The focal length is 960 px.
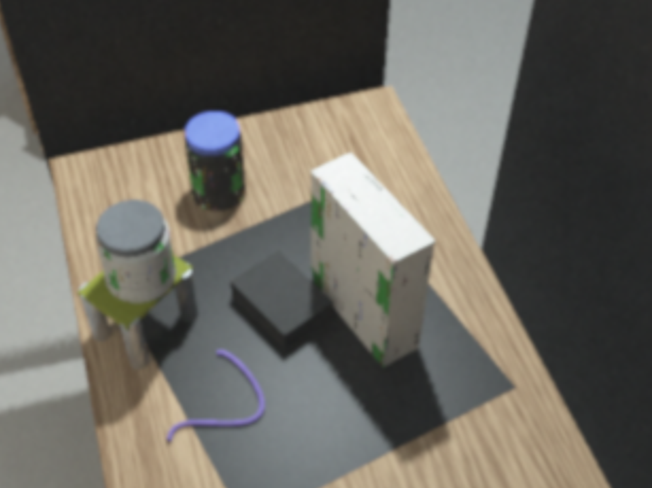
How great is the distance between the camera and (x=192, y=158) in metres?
1.329

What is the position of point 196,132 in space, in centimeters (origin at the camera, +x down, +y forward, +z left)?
(-15.5, 132.4, 17.9)

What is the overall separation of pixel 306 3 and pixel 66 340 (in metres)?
0.937

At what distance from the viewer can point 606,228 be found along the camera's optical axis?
4.917ft

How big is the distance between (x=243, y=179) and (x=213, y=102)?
0.774ft

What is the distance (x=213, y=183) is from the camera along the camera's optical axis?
4.438 ft

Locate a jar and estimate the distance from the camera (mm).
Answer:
(215, 162), 1321 mm

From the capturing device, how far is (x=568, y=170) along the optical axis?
157.6 centimetres

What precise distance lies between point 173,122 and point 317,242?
0.450m

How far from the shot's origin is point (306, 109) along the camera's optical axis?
154.8cm

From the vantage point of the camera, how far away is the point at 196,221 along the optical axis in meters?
1.392

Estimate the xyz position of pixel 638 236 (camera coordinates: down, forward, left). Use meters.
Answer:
(-0.010, 1.416, -0.439)

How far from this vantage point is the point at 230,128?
4.363 ft

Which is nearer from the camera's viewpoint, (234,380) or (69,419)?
(234,380)

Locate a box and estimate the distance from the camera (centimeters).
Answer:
(370,257), 112.2 centimeters

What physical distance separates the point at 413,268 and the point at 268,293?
23.7 cm

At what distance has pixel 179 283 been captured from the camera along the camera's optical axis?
1.212 metres
